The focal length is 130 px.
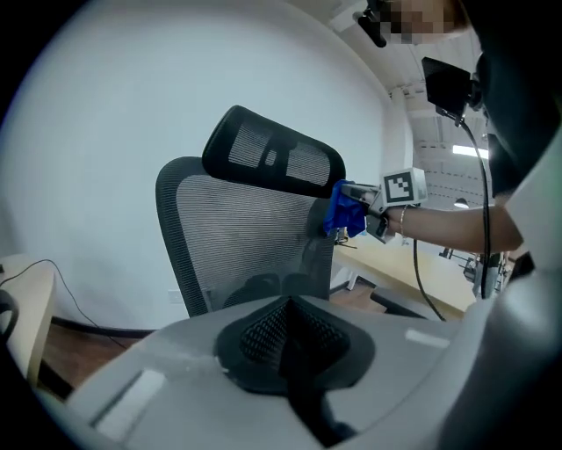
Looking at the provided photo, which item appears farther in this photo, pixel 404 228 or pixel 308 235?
pixel 308 235

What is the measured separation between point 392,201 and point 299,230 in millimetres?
228

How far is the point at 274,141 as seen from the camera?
25.4 cm

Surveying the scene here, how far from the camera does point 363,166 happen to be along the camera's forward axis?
106.2 cm

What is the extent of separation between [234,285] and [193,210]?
177mm

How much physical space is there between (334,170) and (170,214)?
1.309ft

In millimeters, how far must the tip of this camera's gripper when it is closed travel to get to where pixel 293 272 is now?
264

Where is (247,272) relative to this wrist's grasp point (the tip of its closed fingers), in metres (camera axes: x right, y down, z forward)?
(-0.089, 0.051, 0.174)

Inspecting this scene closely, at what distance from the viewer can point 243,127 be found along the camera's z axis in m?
0.205

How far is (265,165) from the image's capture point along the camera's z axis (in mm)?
263

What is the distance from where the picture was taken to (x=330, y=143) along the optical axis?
834 millimetres

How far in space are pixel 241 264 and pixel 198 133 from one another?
620 millimetres

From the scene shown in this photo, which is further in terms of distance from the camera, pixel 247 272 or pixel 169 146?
pixel 169 146

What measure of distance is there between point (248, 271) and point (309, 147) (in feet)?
1.095

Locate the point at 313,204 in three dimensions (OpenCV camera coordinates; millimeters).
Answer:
(86, -63, 362)

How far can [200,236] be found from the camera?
0.225 meters

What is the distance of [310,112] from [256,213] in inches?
34.49

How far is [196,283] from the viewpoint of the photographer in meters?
0.221

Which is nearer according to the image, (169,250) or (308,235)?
(169,250)

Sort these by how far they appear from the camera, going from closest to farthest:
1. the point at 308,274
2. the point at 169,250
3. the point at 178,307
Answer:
the point at 169,250 < the point at 308,274 < the point at 178,307

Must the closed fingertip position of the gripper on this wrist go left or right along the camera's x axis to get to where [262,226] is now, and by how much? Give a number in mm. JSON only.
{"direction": "left", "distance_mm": 54}

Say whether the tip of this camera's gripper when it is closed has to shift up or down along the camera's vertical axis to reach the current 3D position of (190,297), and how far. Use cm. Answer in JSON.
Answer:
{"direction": "down", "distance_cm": 8.8}

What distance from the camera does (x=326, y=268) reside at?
0.427 m

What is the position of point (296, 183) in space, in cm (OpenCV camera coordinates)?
(3.2, -10.8, 31.7)

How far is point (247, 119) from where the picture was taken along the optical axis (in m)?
0.203

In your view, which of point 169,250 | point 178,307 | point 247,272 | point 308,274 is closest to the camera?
point 169,250

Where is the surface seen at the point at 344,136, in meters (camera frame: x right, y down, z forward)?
(0.488, -0.719, 0.878)
